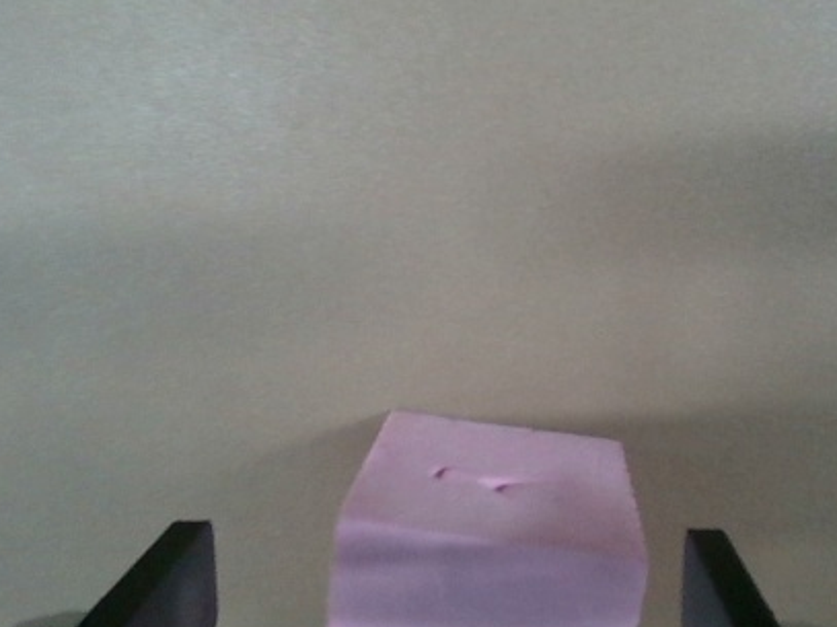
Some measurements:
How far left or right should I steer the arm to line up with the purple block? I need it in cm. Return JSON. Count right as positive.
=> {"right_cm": 0.8}
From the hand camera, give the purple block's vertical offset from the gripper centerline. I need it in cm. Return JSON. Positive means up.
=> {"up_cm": -0.1}
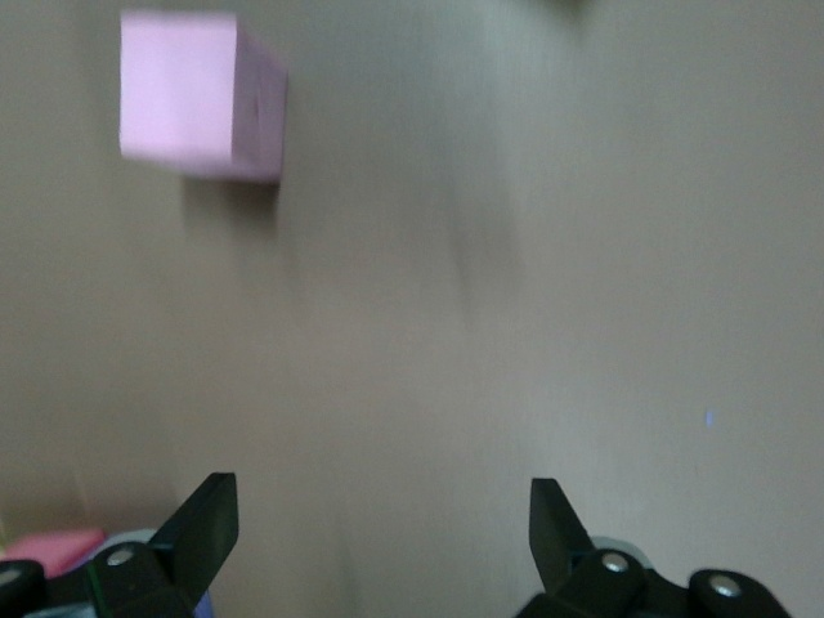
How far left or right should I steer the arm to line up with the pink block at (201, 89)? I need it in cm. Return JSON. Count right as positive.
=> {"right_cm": -9.2}
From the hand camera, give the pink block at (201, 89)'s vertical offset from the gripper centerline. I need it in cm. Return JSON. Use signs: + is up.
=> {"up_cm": 16.2}
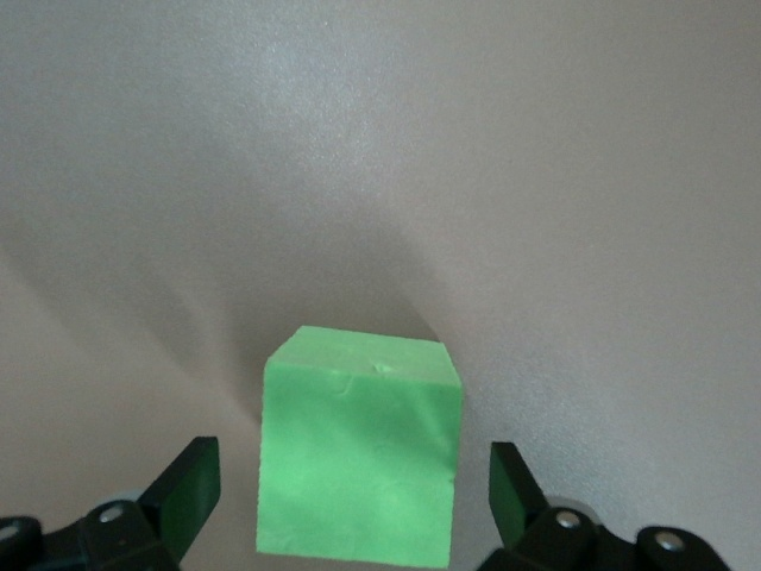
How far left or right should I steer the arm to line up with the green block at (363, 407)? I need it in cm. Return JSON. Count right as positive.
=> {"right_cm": 0.4}
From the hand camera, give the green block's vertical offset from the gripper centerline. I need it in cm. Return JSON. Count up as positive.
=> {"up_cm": 3.0}
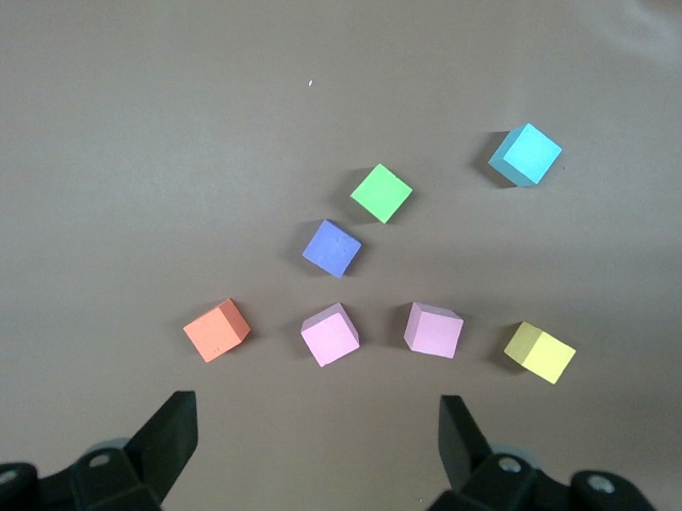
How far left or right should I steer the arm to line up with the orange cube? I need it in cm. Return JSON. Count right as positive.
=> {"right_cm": -16.6}
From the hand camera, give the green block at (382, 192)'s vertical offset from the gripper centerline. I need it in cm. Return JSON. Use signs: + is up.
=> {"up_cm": 11.9}
